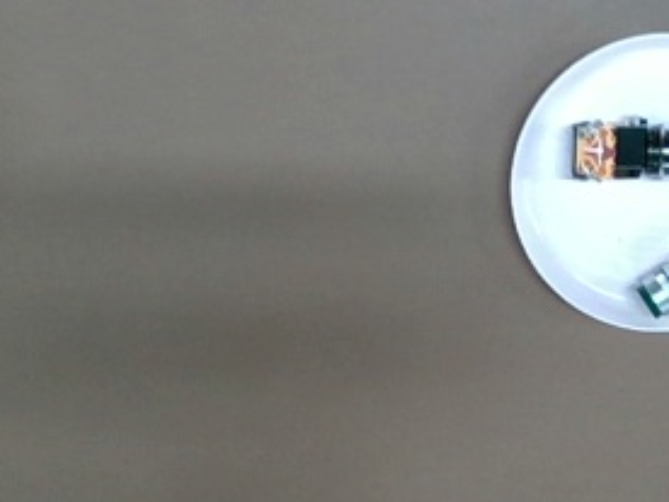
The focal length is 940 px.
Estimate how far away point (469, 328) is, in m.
0.614
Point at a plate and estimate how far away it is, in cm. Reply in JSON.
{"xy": [592, 238], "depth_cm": 59.6}
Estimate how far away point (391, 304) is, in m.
0.613
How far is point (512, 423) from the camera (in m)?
0.625
